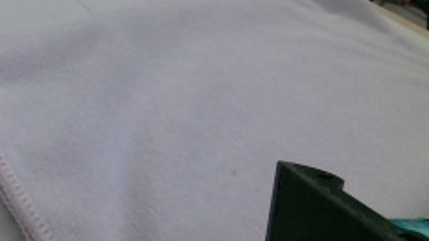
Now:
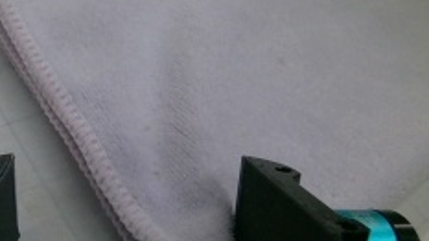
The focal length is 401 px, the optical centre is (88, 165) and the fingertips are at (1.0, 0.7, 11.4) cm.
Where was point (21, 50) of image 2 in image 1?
[4, 184]
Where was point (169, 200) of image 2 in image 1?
out of view
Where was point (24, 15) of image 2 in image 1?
[7, 152]
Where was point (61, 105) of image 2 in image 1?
[40, 234]
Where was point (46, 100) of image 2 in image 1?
[27, 228]
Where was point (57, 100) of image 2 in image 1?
[37, 228]
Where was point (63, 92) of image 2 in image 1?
[41, 221]
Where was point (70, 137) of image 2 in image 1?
out of view
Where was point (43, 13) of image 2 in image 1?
[23, 149]
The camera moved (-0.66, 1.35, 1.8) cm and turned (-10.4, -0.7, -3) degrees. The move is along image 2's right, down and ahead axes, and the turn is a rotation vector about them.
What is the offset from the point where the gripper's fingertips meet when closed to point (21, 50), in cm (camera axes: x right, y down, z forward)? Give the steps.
In image 1: (4, 184)
Lens distortion: small
Corrected for the turn = (4, 184) rotated by (10.4, 0.7, 3) degrees = (9, 107)
Disparity in y = 107 - 50 = 57 px
Pixels from centre = 107 - 165 = -58 px
Depth = (focal length * move down - pixels from centre * move ahead) / disparity = (401 * 1.35 - (-58) * 1.8) / 57 = (541.35 - (-104.4)) / 57 = 645.75 / 57 = 11.3 cm
Right of the camera = (x - centre x) * depth / focal length = (21 - 88) * 11.3 / 401 = -1.9 cm
Down from the camera = (y - centre y) * depth / focal length = (50 - 165) * 11.3 / 401 = -3.2 cm
From the fingertips = (right, down, depth) - fingertips = (-1.9, -3.2, 11.3) - (1.0, 0.7, 11.4) = (-2.9, -3.9, -0.1) cm
Is that point where the fingertips would close? no
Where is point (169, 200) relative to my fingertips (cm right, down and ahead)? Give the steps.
In image 1: out of view, so can't triangulate
Depth ~ 10.3 cm
Right of the camera = (x - centre x) * depth / focal length = (169 - 88) * 10.3 / 401 = 2.1 cm
Down from the camera = (y - centre y) * depth / focal length = (200 - 165) * 10.3 / 401 = 0.9 cm
From the fingertips = (right, down, depth) - fingertips = (2.1, 0.9, 10.3) - (1.0, 0.7, 11.4) = (1.1, 0.2, -1.1) cm
Is that point where the fingertips would close? yes
